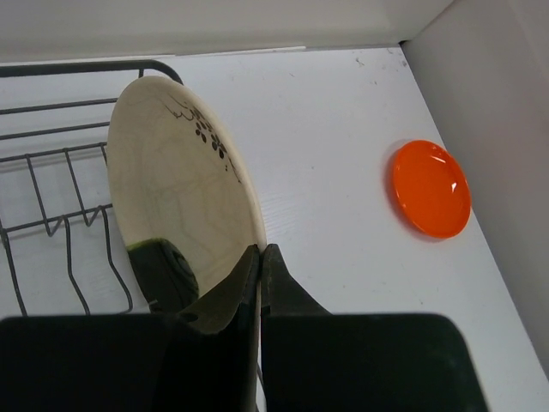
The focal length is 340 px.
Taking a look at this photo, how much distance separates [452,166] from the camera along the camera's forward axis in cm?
52.7

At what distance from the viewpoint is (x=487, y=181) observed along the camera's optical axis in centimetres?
56.4

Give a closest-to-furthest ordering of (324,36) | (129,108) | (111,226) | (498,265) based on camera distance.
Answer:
(129,108) < (111,226) < (324,36) < (498,265)

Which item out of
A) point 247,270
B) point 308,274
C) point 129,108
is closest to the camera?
point 247,270

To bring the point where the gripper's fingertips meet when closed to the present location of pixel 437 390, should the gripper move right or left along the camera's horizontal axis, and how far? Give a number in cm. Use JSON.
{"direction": "right", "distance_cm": 1.9}

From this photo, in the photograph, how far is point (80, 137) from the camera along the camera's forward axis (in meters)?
0.33

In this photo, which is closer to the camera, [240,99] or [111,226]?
[111,226]

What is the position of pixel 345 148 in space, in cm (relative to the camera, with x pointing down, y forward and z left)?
(-8.3, 46.6, -9.5)

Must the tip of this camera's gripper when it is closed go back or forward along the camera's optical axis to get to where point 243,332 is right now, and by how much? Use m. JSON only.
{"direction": "back", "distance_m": 0.109}

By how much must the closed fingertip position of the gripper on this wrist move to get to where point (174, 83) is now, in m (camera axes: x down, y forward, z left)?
(-0.076, 0.004, 0.041)

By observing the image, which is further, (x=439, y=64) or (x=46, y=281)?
(x=439, y=64)

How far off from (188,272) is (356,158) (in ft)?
1.07

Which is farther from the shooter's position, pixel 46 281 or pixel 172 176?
pixel 46 281

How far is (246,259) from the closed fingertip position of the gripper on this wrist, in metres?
0.03

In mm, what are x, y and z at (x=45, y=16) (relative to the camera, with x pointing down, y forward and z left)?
(-172, 301, 207)

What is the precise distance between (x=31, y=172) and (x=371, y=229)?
379mm

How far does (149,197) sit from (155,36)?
248 mm

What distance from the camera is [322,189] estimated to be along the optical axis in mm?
432

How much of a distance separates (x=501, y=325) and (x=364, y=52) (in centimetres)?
46.7

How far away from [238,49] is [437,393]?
48.2 centimetres

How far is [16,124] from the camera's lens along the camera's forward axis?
12.26 inches

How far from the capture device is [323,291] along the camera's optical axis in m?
0.39

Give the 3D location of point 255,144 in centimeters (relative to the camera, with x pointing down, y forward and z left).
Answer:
(-7.7, 40.9, 2.5)

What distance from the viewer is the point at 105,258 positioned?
0.31 meters

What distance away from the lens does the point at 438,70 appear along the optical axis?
1.931 ft

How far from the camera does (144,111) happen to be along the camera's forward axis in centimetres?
17.8

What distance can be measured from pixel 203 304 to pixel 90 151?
1.004 feet
